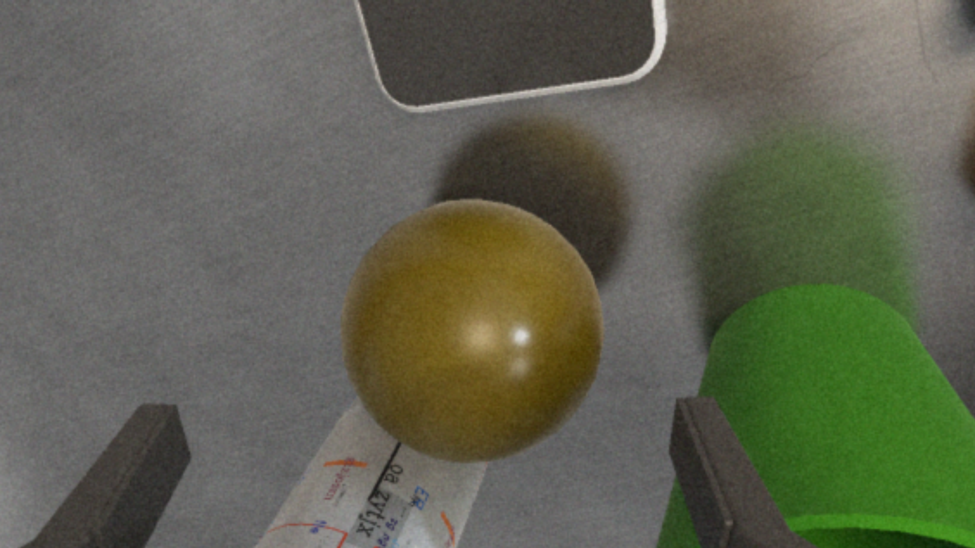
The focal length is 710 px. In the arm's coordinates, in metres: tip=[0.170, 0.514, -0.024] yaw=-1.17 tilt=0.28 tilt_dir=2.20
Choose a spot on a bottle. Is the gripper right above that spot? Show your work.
Bottle: at (356, 535)
Spot straight below the gripper: (501, 282)
Gap right in the image ~ -0.031 m
Gap up in the image ~ -0.063 m
Image right, in the arm's axes = (cos(yaw), sin(yaw)) = (cos(-1.17), sin(-1.17)) = (0.390, -0.921)
Image up, in the arm's axes = (-sin(yaw), cos(yaw)) = (0.921, 0.390)
Move = gap right * image right + gap up * image up = -0.031 * (0.390, -0.921) + (-0.063) * (0.921, 0.390) = (-0.070, 0.004) m
Goal = tip + move = (0.170, 0.514) + (-0.070, 0.004) = (0.100, 0.518) m
Length of the move = sqrt((-0.070)**2 + 0.004**2) = 0.070 m
Lined up (within 0.02 m)? 0.070 >= 0.02, so no
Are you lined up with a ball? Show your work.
Ball: at (472, 331)
Spot straight below the gripper: (501, 282)
Gap right in the image ~ -0.004 m
Gap up in the image ~ -0.007 m
Image right, in the arm's axes = (cos(yaw), sin(yaw)) = (cos(-1.17), sin(-1.17)) = (0.390, -0.921)
Image up, in the arm's axes = (-sin(yaw), cos(yaw)) = (0.921, 0.390)
Move = gap right * image right + gap up * image up = -0.004 * (0.390, -0.921) + (-0.007) * (0.921, 0.390) = (-0.008, 0.001) m
Goal = tip + move = (0.170, 0.514) + (-0.008, 0.001) = (0.162, 0.515) m
Length of the move = sqrt((-0.008)**2 + 0.001**2) = 0.008 m
Lined up (within 0.02 m)? 0.008 < 0.02, so yes
